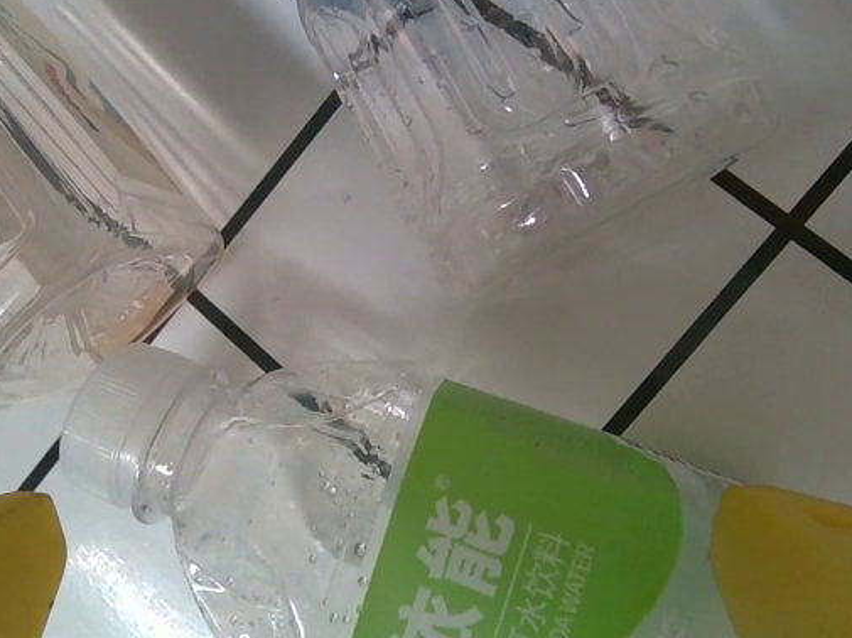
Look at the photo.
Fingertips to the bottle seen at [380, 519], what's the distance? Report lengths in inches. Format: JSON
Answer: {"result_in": 0.3}
